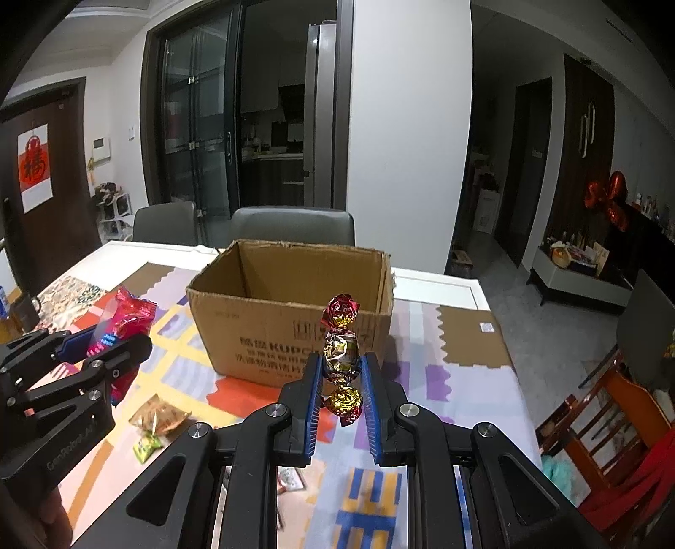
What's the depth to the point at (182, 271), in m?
0.609 metres.

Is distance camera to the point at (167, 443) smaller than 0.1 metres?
No.

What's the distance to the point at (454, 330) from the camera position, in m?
0.452 metres.

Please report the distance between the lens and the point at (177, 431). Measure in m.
0.258 metres.

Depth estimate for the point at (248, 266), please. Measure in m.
0.403 metres.

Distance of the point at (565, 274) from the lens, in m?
1.541 metres.

